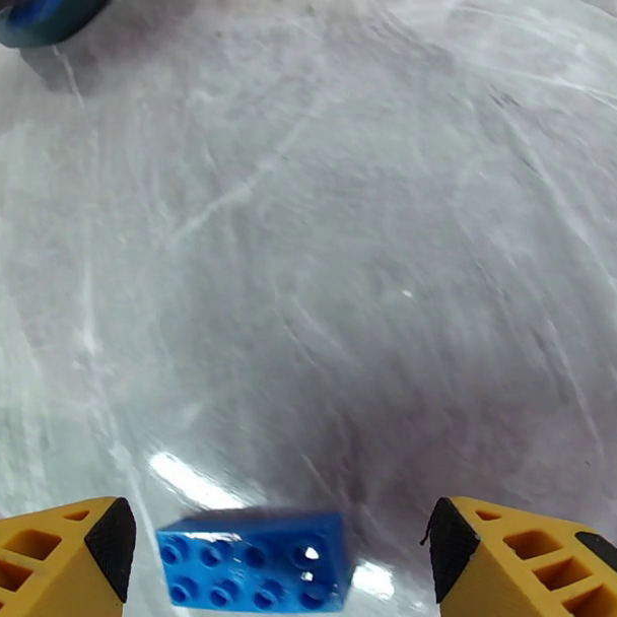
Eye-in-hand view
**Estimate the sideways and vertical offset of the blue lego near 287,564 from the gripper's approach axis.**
0.1 cm to the right, then 3.8 cm down.

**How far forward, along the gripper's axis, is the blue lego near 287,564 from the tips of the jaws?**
0.9 cm.

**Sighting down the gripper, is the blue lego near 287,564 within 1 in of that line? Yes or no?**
No.

